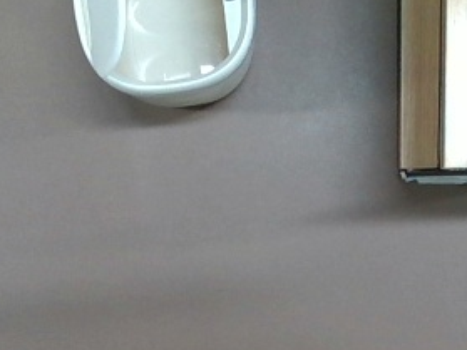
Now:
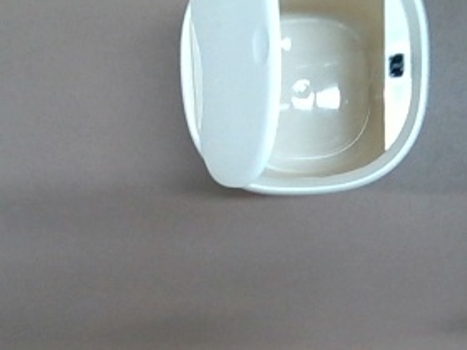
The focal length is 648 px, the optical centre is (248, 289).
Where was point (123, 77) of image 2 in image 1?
[39, 38]
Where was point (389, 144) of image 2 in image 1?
[231, 51]
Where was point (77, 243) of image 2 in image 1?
[12, 176]
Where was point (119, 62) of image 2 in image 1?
[36, 26]
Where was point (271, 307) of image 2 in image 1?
[174, 215]
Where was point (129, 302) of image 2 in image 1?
[58, 221]
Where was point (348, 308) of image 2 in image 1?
[236, 211]
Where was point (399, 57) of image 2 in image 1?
out of view
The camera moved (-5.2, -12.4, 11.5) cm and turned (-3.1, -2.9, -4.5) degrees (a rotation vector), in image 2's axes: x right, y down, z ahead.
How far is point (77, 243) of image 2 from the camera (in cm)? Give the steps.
Same point in image 1: (12, 176)
Lens distortion: small
Corrected for the turn = (12, 176) rotated by (3.1, 2.9, 4.5) degrees = (57, 125)
Parallax in y = 125 - 243 = -118 px
Pixels from centre = 125 - 289 = -164 px
Depth = (focal length * move down - pixels from centre * move ahead) / parallax = (648 * (-12.4) - (-164) * 11.5) / (-118) = (-8035.2 - (-1886)) / (-118) = -6149.2 / (-118) = 52.1 cm
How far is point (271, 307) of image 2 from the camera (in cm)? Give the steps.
Same point in image 1: (174, 215)
Lens distortion: small
Corrected for the turn = (174, 215) rotated by (3.1, 2.9, 4.5) degrees = (214, 175)
Parallax in y = 175 - 307 = -132 px
Pixels from centre = 175 - 289 = -114 px
Depth = (focal length * move down - pixels from centre * move ahead) / parallax = (648 * (-12.4) - (-114) * 11.5) / (-132) = (-8035.2 - (-1311)) / (-132) = -6724.2 / (-132) = 50.9 cm
